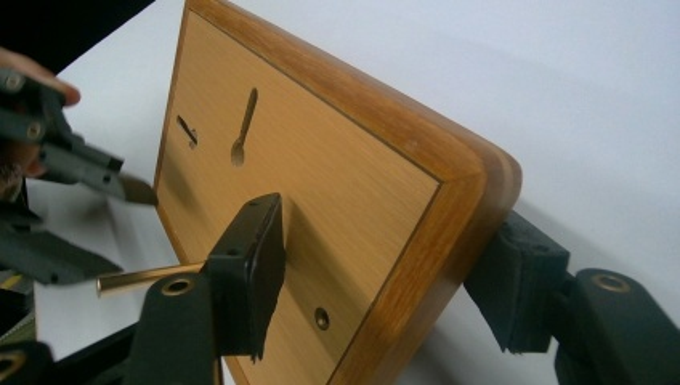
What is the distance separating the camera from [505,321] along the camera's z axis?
0.074 meters

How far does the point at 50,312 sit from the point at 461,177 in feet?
0.838

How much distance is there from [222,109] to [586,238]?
0.160 meters

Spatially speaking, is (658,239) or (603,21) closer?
(658,239)

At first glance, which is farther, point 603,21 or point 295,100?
point 603,21

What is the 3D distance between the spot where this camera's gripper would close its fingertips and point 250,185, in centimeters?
4.5

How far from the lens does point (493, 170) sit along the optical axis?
0.219 feet

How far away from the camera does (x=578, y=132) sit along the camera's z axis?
0.521ft

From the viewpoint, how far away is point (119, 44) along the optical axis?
38.3 centimetres

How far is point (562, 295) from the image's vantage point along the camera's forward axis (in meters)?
0.069

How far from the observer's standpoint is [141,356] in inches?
2.00

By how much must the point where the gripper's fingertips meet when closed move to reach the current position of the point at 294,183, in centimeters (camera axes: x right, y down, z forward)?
(-2.2, -0.9, -1.4)

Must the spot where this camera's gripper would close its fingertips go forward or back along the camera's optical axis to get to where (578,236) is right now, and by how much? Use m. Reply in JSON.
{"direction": "forward", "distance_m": 0.024}

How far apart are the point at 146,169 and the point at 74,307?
9.8 centimetres

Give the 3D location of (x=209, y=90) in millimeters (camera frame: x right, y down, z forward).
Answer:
(-62, -48, 166)

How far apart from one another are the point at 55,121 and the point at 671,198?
0.797ft

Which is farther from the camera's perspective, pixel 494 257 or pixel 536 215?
pixel 536 215

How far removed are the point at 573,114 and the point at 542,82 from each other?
2.6 cm

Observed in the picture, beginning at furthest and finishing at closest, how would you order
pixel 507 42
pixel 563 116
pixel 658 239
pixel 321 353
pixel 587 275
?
pixel 507 42
pixel 563 116
pixel 658 239
pixel 321 353
pixel 587 275

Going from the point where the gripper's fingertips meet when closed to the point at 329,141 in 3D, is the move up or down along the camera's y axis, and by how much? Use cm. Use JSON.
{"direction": "up", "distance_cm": 1.9}

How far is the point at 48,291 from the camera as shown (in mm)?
220

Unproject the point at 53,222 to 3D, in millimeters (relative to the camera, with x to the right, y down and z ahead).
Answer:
(-212, 22, 256)

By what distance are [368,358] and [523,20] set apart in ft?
0.707

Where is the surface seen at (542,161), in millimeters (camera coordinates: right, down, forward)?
(92, -14, 157)

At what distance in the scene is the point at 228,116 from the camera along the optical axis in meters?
0.148

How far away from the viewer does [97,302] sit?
0.658ft

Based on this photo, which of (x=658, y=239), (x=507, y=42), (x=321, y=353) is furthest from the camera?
(x=507, y=42)
